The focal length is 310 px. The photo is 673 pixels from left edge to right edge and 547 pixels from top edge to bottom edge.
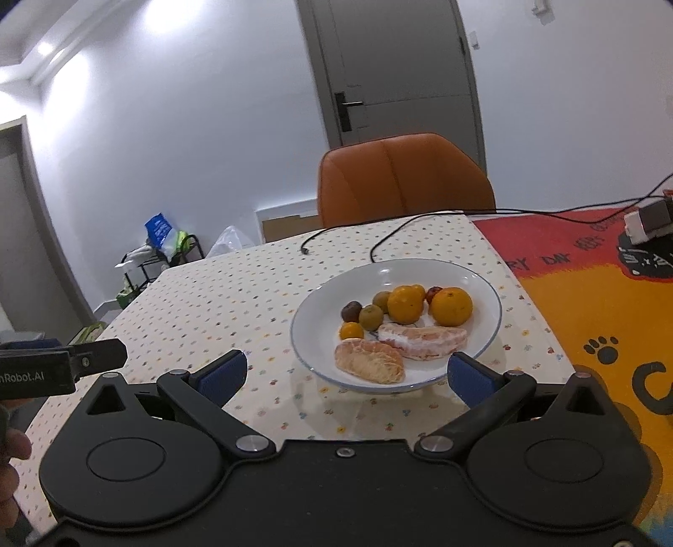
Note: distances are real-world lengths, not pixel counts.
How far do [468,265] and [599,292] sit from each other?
0.195m

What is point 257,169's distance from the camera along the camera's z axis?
1757 mm

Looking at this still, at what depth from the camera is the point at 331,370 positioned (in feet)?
0.906

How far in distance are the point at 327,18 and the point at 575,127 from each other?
140.5cm

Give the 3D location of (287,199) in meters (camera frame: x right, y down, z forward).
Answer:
(-0.352, -0.478, 1.844)

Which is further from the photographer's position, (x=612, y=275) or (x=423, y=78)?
(x=423, y=78)

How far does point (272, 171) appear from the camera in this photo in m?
1.763

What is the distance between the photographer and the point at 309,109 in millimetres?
1584

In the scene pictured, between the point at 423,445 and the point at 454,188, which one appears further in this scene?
the point at 454,188

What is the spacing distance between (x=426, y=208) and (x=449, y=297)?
55.3 centimetres

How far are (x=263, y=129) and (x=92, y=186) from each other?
1.542 m

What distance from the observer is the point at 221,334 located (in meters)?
0.396

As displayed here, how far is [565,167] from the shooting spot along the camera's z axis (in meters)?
0.867

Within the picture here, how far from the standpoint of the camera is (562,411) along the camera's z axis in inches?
2.32

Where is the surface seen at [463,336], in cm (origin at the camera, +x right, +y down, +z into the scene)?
(10.9, 5.4, 27.6)

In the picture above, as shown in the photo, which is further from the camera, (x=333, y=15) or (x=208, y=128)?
(x=208, y=128)

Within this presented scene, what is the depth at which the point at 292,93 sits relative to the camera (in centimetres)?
153.9
